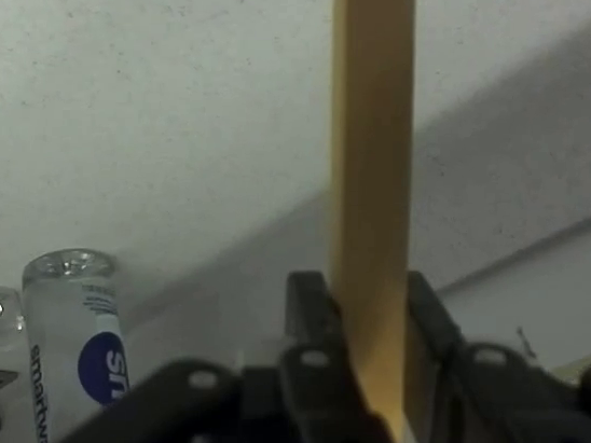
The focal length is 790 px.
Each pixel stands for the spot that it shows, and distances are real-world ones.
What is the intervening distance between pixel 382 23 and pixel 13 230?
0.497 metres

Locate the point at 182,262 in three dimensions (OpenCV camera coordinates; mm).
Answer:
(-103, 37, 713)

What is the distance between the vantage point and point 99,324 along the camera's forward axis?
0.614 meters

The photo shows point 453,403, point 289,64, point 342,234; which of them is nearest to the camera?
point 453,403

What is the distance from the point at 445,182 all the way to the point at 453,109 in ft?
0.190

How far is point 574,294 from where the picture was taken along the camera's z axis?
1.781 ft

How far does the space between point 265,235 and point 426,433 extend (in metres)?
0.546

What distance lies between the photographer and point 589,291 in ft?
1.763

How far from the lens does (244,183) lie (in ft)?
2.000

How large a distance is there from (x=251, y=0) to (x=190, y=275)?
356 millimetres

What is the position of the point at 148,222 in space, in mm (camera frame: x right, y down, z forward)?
(-118, 1, 623)

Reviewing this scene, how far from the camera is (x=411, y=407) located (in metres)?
0.149

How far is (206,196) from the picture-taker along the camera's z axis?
2.006 ft

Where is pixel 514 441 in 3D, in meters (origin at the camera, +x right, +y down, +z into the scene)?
(0.027, 0.027, 0.102)

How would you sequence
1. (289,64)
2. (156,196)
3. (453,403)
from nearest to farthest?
(453,403) → (289,64) → (156,196)

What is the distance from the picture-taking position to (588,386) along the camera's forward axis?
0.413 ft

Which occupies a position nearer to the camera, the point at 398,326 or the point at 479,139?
the point at 398,326

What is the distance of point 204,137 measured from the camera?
53.7 centimetres

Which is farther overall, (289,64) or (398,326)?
(289,64)

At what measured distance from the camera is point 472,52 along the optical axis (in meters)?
0.528

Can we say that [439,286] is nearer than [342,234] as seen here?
No

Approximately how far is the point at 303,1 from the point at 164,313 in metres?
0.415

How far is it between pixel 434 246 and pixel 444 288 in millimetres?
32
